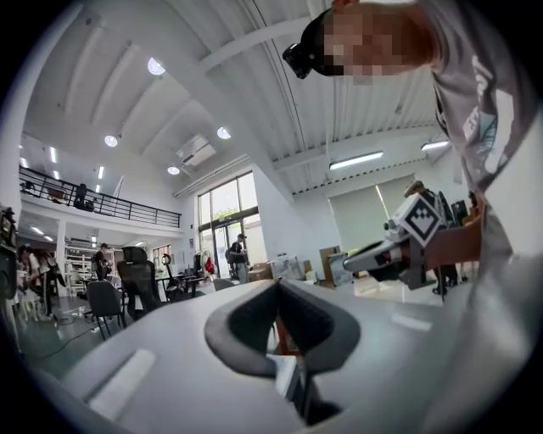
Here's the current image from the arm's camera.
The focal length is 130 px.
1. In terms of distance to the camera, which is greater: the spot at (x=238, y=204) or the spot at (x=327, y=118)?
The spot at (x=238, y=204)
2. Depth of the spot at (x=347, y=116) from the viewer? A rough figure will do.
Approximately 1.5 m
3. Check if the spot at (x=191, y=109) is closer to camera than the spot at (x=221, y=269).
Yes
4. How far from the camera would you say the spot at (x=208, y=153) is? A rough figure will do.
Approximately 4.5 m
5. Give me the depth of the spot at (x=257, y=215). A rough figure will do.
Approximately 4.9 m
